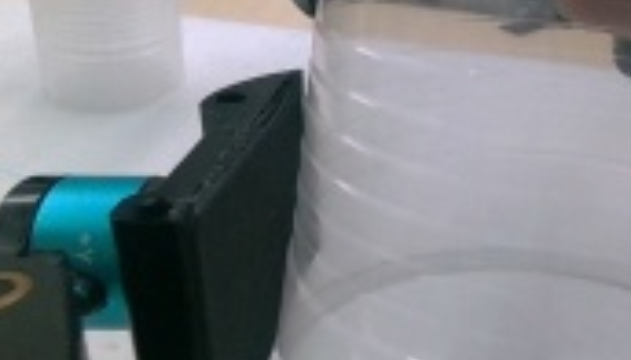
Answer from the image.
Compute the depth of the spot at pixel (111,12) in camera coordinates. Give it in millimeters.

407 mm

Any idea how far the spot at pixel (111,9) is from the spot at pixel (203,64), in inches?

3.2 in

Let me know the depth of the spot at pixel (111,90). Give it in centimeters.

42.7 cm

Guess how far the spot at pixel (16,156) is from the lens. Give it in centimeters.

39.7 cm

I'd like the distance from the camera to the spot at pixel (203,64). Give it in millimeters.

480 mm

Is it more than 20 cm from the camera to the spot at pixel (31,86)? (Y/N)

Y

